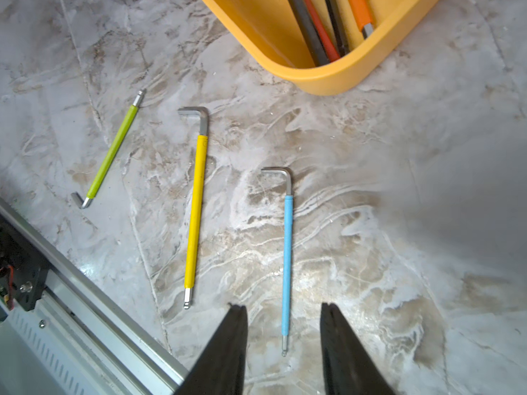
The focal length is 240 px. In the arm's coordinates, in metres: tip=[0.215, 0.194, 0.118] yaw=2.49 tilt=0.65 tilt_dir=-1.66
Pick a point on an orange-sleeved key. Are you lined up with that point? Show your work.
Orange-sleeved key: pixel (359, 16)
Spot straight below the gripper: (335, 258)
Gap right in the image ≈ 0.023 m
Gap up in the image ≈ 0.170 m
Image right, in the arm's axes = (cos(yaw), sin(yaw)) = (cos(2.49), sin(2.49)) = (-0.795, 0.606)
Image up, in the arm's axes = (-sin(yaw), cos(yaw)) = (-0.606, -0.795)
Move = gap right × image right + gap up × image up = 0.023 × (-0.795, 0.606) + 0.170 × (-0.606, -0.795) = (-0.121, -0.121) m
New position = tip + move = (0.215, 0.194) + (-0.121, -0.121) = (0.094, 0.073) m
Distance to move = √((-0.121)² + (-0.121)²) = 0.171 m
Lined up (within 0.02 m)? 0.171 ≥ 0.02, so no
